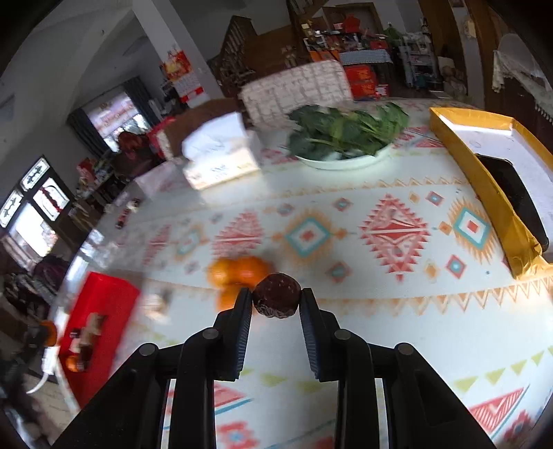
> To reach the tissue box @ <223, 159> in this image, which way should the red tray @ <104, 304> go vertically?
up
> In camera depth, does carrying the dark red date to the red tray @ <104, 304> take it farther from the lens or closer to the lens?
farther
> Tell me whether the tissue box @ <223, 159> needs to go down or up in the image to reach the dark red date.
down
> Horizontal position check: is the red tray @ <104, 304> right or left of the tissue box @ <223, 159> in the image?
left
